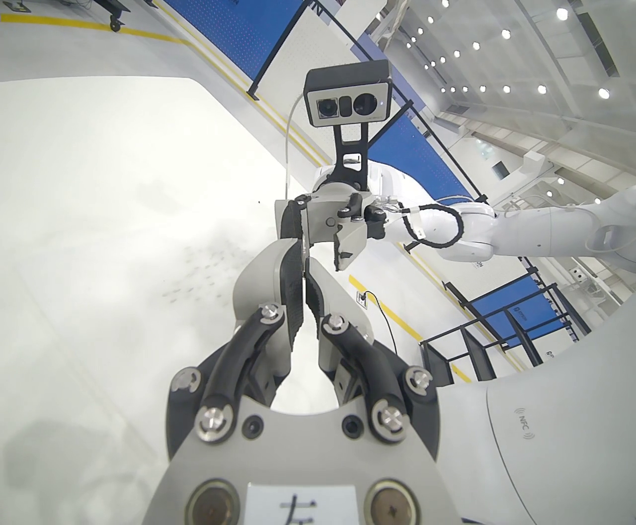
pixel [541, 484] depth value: 0.8 ft
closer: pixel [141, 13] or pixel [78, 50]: Pixel [78, 50]
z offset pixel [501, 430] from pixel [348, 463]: 0.8 ft
